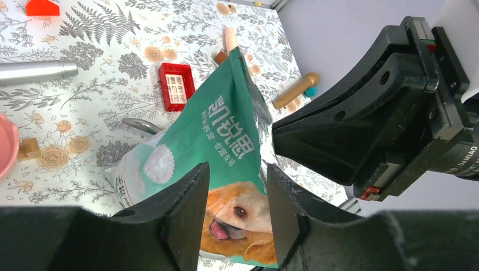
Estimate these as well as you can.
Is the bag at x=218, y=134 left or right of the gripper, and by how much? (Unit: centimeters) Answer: left 1.7
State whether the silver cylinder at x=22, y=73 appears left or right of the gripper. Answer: left
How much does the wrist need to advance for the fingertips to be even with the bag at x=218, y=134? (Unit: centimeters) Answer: 6.0
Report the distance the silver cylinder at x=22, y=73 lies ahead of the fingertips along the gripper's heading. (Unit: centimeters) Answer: 23.4
